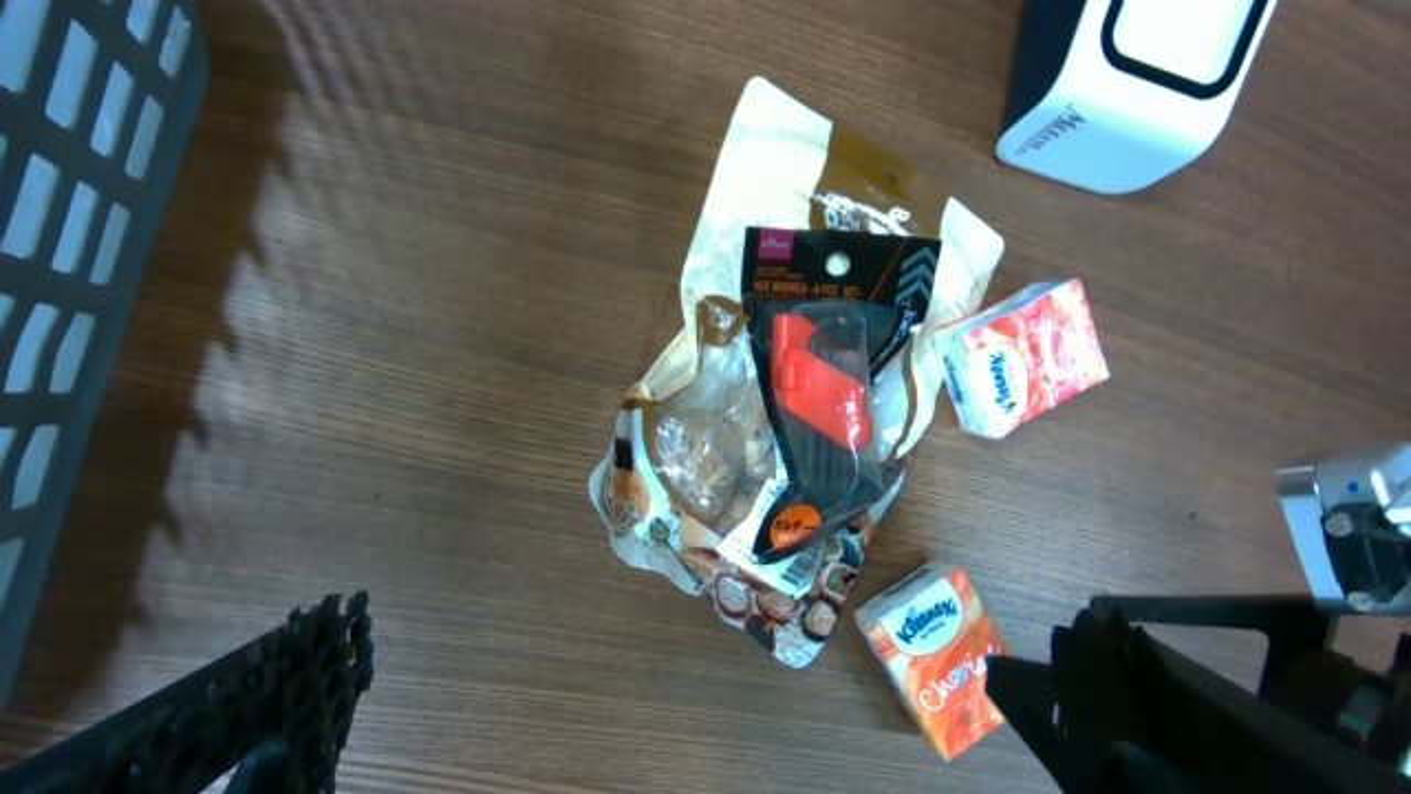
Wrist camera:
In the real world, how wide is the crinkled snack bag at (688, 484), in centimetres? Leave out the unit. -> 12.2
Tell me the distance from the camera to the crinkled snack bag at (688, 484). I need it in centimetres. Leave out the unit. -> 28.8
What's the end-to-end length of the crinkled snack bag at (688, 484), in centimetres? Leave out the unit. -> 21.5
